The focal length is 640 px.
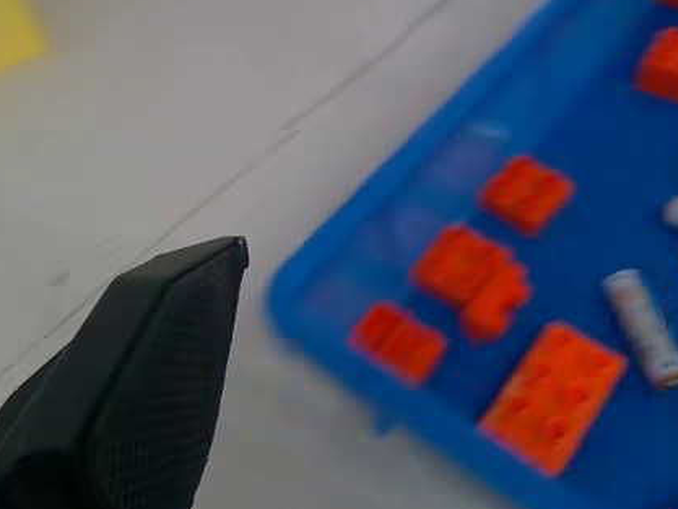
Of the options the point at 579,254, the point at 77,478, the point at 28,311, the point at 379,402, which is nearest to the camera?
the point at 77,478

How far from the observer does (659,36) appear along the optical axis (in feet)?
1.087

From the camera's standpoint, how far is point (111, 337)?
0.070 meters

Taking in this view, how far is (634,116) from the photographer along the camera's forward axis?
0.983ft

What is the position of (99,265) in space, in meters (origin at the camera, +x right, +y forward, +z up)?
(-0.107, 0.302, -0.005)

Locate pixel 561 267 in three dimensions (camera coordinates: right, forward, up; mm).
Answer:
(92, 257, -6)

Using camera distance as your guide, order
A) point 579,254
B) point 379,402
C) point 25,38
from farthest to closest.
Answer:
point 25,38
point 579,254
point 379,402

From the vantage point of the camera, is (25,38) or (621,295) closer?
(621,295)

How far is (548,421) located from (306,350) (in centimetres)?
8.4

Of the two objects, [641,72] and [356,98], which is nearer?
[641,72]

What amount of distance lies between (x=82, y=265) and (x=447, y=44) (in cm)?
22.6

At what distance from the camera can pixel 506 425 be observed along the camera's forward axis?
21.3cm

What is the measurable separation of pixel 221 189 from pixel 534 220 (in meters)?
0.150

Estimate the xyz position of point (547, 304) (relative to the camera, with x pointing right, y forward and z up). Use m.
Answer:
(0.082, 0.248, -0.020)

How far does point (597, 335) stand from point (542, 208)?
0.059m

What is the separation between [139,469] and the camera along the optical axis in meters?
0.068

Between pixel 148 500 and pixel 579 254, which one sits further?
pixel 579 254

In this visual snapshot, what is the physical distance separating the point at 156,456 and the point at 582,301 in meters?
0.210

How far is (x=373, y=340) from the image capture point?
0.238m

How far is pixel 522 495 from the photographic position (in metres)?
0.163

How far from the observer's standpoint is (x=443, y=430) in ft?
0.577

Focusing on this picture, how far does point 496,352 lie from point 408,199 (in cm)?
6.7

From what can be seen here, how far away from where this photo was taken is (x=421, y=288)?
0.850ft
